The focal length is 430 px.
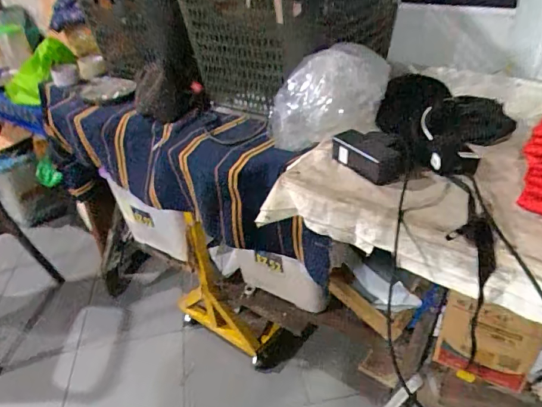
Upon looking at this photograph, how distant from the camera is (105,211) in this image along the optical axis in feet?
5.752

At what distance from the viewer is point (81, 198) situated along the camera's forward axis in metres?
1.786

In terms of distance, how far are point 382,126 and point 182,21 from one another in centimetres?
56.6

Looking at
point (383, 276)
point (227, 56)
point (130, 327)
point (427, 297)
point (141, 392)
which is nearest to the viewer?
point (227, 56)

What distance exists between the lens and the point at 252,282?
146.2cm

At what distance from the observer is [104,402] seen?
1.509 meters

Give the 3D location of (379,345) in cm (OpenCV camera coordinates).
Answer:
(30.7, 40.4, 122.1)

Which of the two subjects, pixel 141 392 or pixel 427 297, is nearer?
pixel 427 297

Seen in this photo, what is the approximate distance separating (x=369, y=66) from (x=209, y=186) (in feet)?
1.468

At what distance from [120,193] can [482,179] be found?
1.190 m

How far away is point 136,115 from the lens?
3.717ft

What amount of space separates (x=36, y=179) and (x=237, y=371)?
1397 mm

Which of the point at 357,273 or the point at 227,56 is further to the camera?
the point at 357,273

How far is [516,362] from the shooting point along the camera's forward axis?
95.3cm

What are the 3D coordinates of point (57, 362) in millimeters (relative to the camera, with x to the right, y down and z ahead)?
(-804, 599, 1619)

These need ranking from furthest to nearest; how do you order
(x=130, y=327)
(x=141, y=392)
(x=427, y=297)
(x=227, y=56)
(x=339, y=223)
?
(x=130, y=327), (x=141, y=392), (x=427, y=297), (x=227, y=56), (x=339, y=223)

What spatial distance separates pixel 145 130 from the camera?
111.4cm

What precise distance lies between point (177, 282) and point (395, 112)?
3.928 feet

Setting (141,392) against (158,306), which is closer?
(141,392)

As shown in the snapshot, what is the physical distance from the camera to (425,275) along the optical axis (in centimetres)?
70.0

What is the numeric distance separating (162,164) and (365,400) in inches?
34.17

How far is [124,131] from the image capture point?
3.794ft

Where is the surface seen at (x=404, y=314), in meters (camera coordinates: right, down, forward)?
(0.366, 0.305, 1.175)
